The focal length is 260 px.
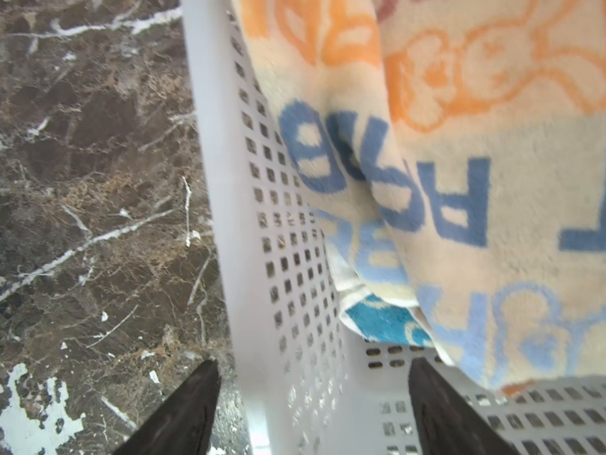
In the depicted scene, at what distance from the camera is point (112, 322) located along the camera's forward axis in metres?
0.236

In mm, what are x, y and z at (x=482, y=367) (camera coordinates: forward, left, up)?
(123, -90, -65)

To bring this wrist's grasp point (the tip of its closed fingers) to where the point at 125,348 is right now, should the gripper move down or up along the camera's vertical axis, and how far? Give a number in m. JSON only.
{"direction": "down", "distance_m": 0.050}

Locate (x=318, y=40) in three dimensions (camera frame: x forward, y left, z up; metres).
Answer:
(0.111, -0.007, 0.076)

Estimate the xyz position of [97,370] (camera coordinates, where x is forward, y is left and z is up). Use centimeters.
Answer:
(23.9, 18.8, -12.2)

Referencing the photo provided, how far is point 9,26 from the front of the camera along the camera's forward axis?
0.832ft

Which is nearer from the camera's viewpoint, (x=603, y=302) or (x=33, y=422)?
(x=603, y=302)

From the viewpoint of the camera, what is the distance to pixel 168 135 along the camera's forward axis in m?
0.223

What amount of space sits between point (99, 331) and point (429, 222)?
11.31 inches

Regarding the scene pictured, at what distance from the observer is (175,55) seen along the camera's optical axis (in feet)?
0.726

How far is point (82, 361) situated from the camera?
0.242 metres

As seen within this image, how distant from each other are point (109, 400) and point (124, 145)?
216mm

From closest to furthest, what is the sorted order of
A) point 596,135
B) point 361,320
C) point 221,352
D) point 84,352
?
1. point 596,135
2. point 361,320
3. point 221,352
4. point 84,352

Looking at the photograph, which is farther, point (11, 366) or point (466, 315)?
point (11, 366)

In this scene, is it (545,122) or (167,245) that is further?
(167,245)

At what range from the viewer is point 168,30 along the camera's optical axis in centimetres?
22.2

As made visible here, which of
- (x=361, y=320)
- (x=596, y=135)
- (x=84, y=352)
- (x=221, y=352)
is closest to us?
(x=596, y=135)

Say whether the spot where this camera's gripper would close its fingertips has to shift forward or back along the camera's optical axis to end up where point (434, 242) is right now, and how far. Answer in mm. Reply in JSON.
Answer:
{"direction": "forward", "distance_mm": 27}

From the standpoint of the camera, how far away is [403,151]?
0.127 m

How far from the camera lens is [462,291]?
0.122 metres

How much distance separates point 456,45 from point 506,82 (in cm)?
2.8

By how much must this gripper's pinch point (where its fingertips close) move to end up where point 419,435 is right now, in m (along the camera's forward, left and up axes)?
(-0.012, -0.036, -0.013)

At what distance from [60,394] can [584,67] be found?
1.412 feet

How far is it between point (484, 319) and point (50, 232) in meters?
0.351

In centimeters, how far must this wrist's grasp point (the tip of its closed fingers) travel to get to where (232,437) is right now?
17.7

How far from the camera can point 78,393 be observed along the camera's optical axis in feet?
0.799

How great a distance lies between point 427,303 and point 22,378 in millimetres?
371
